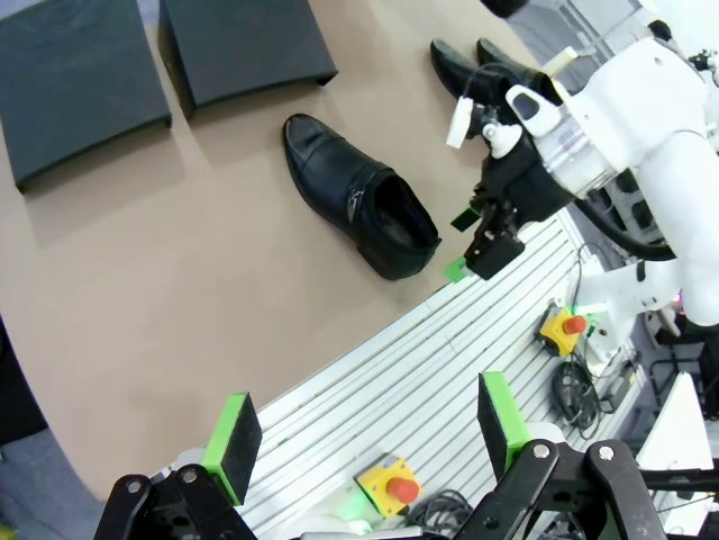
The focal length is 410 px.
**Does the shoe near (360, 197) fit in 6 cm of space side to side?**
No.

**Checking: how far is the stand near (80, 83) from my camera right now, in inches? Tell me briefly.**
The camera is separated from the stand near (80, 83) by 14.4 in.

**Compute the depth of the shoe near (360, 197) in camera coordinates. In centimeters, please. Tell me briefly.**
From the viewpoint of this photo, the shoe near (360, 197) is 48.4 cm away.

